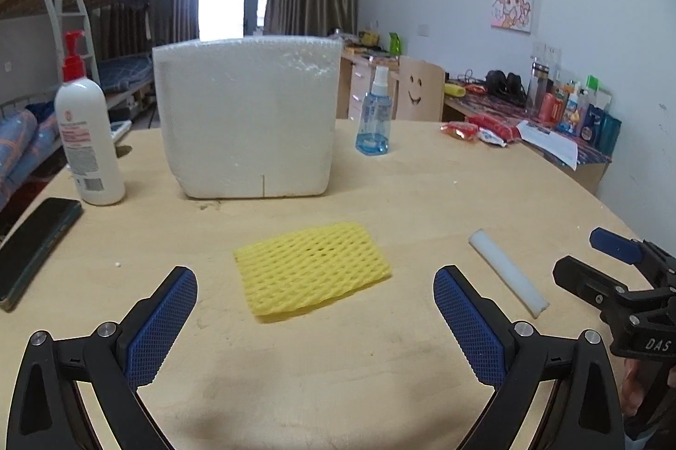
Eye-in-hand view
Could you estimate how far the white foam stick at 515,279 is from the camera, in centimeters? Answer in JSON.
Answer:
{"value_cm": 19.7}
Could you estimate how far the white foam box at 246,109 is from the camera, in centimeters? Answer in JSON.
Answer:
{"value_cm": 24.8}
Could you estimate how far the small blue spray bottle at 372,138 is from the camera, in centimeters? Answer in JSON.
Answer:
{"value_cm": 40.4}
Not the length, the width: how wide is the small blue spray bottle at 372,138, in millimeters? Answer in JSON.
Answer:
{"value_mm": 42}
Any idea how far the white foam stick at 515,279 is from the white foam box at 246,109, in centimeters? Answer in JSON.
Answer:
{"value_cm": 28.7}
